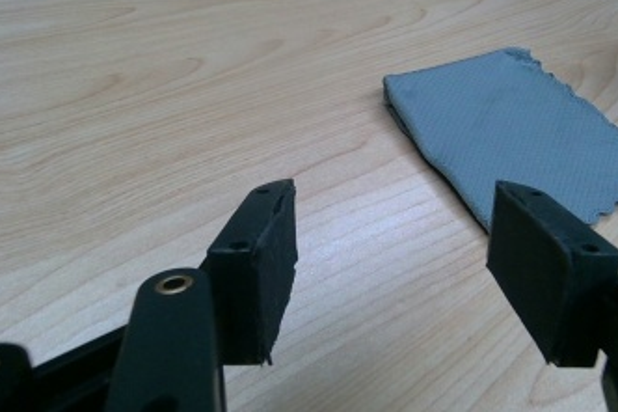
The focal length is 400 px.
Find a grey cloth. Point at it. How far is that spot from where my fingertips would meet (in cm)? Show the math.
Where the fingertips would meet: at (390, 211), depth ≈ 11.2 cm
Grey cloth: at (499, 125), depth ≈ 22.1 cm
Ahead = object depth - fingertip depth = 22.1 - 11.2 = 10.9 cm
Right of the fingertips ≈ 7.1 cm
Down from the fingertips ≈ -4.1 cm
Distance = √(ahead² + right² + down²) = √(10.9² + 7.1² + (-4.1)²) = 13.6 cm
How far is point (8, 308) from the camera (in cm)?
13.0
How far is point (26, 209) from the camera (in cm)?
15.2
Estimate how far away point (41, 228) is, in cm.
14.9
